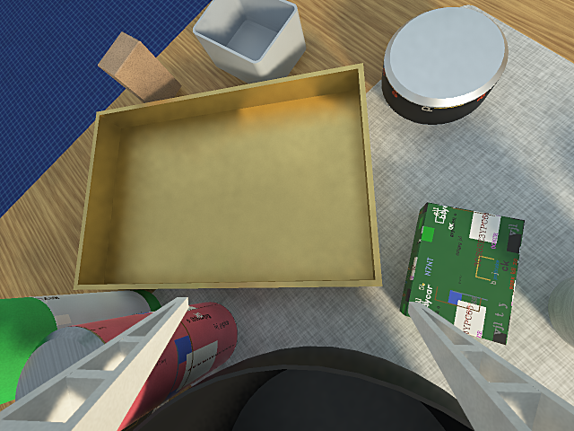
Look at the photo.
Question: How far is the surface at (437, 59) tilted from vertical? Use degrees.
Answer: 90

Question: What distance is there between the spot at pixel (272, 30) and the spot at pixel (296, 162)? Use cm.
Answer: 14.8

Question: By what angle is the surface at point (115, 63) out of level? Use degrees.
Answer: 0

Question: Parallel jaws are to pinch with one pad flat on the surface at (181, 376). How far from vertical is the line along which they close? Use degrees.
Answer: 90

